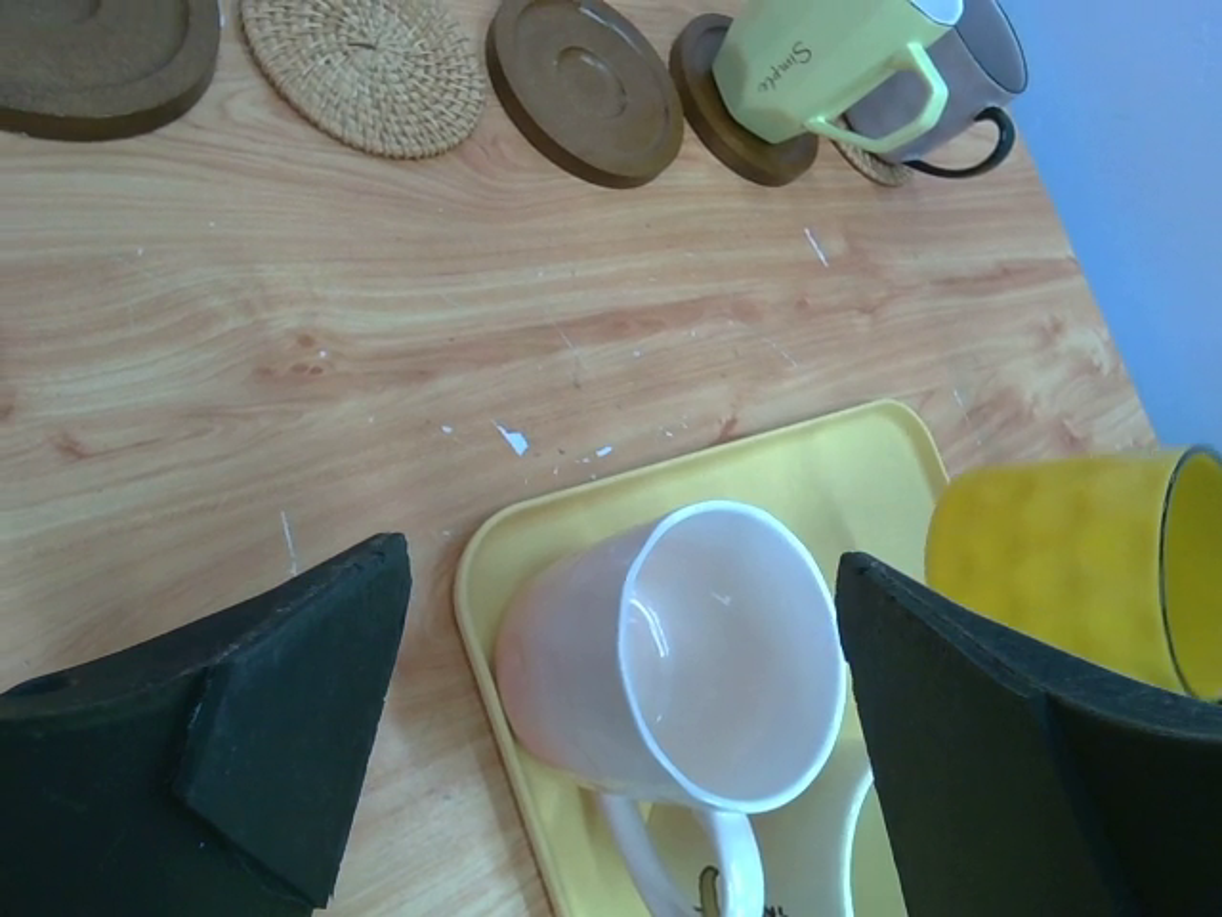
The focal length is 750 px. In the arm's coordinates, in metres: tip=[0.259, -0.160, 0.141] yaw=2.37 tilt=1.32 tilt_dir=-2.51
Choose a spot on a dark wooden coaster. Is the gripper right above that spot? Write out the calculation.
Dark wooden coaster: pixel (90, 67)
Spot straight below the gripper: (414, 642)
Offset right in the image ≈ -0.135 m
Offset up in the image ≈ 0.165 m
Image right, in the arm's axes = (cos(yaw), sin(yaw)) = (cos(2.37), sin(2.37)) = (-0.717, 0.697)
Image up, in the arm's axes = (-sin(yaw), cos(yaw)) = (-0.697, -0.717)
Move = offset right * image right + offset up * image up = -0.135 * (-0.717, 0.697) + 0.165 * (-0.697, -0.717) = (-0.018, -0.212) m
Target = tip + move = (0.259, -0.160) + (-0.018, -0.212) = (0.241, -0.372) m
Distance to move = sqrt((-0.018)^2 + (-0.212)^2) = 0.213 m
Lined up (within 0.02 m)? 0.213 >= 0.02, so no
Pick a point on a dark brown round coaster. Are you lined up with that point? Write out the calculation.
Dark brown round coaster: pixel (583, 85)
Spot straight below the gripper: (414, 642)
Offset right in the image ≈ 0.043 m
Offset up in the image ≈ 0.275 m
Image right, in the arm's axes = (cos(yaw), sin(yaw)) = (cos(2.37), sin(2.37)) = (-0.717, 0.697)
Image up, in the arm's axes = (-sin(yaw), cos(yaw)) = (-0.697, -0.717)
Move = offset right * image right + offset up * image up = 0.043 * (-0.717, 0.697) + 0.275 * (-0.697, -0.717) = (-0.223, -0.167) m
Target = tip + move = (0.259, -0.160) + (-0.223, -0.167) = (0.036, -0.327) m
Distance to move = sqrt((-0.223)^2 + (-0.167)^2) = 0.279 m
Lined up (within 0.02 m)? 0.279 >= 0.02, so no
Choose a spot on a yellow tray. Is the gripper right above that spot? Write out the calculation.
Yellow tray: pixel (854, 478)
Spot straight below the gripper: (414, 642)
Offset right in the image ≈ 0.226 m
Offset up in the image ≈ 0.111 m
Image right, in the arm's axes = (cos(yaw), sin(yaw)) = (cos(2.37), sin(2.37)) = (-0.717, 0.697)
Image up, in the arm's axes = (-sin(yaw), cos(yaw)) = (-0.697, -0.717)
Move = offset right * image right + offset up * image up = 0.226 * (-0.717, 0.697) + 0.111 * (-0.697, -0.717) = (-0.239, 0.078) m
Target = tip + move = (0.259, -0.160) + (-0.239, 0.078) = (0.020, -0.082) m
Distance to move = sqrt((-0.239)^2 + 0.078^2) = 0.251 m
Lined up (within 0.02 m)? 0.251 >= 0.02, so no
